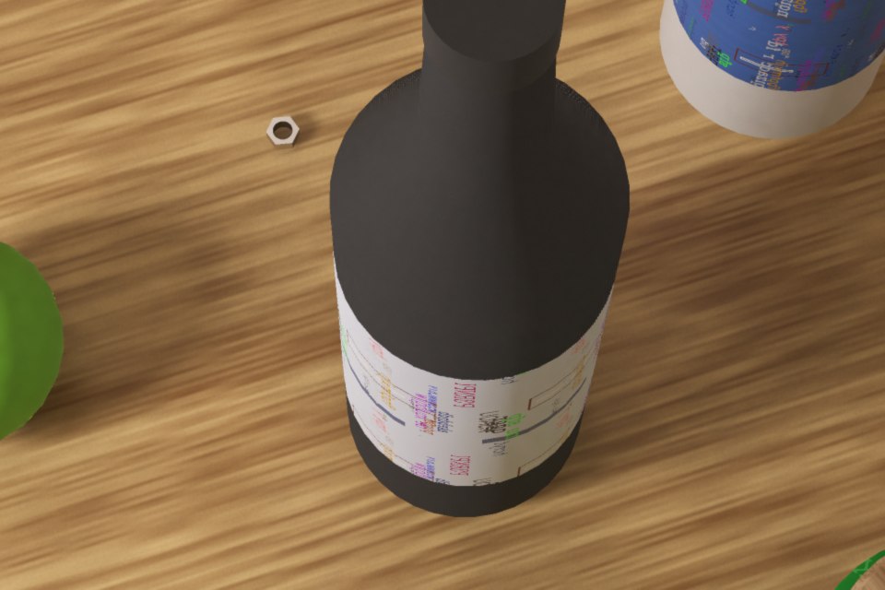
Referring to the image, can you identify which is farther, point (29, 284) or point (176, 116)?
point (176, 116)

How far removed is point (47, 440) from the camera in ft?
2.62

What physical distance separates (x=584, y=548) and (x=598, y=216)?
206mm

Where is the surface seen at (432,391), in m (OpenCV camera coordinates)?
(-0.003, 0.026, 0.664)

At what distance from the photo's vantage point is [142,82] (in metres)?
0.84

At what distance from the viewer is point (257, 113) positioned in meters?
0.83

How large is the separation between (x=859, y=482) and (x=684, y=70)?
14.7cm

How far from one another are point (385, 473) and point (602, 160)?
0.20 m

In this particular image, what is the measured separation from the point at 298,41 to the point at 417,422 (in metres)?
0.19

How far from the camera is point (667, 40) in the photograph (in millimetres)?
829

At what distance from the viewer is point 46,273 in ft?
2.68

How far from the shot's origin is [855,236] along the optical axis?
823 millimetres

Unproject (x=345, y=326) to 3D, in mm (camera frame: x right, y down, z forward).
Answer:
(-27, 9, 684)

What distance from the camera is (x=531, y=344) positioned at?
627 millimetres

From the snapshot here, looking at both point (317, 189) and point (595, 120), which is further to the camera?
point (317, 189)

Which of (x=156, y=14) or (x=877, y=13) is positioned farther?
(x=156, y=14)

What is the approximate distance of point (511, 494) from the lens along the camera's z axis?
0.77 m
